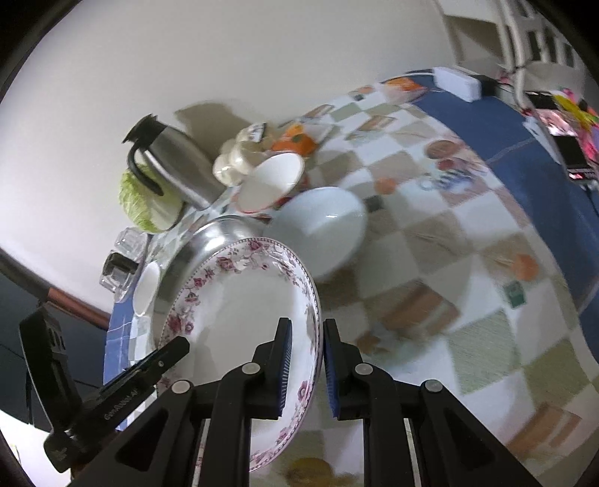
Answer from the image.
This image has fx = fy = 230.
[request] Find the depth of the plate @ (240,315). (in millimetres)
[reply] 187 millimetres
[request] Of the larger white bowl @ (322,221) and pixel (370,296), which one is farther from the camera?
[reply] the larger white bowl @ (322,221)
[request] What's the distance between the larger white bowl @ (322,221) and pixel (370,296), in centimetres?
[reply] 10.7 centimetres
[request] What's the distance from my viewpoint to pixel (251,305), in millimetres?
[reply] 183 millimetres
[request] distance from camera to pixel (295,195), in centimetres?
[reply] 27.9 centimetres
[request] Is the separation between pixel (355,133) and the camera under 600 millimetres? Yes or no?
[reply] yes
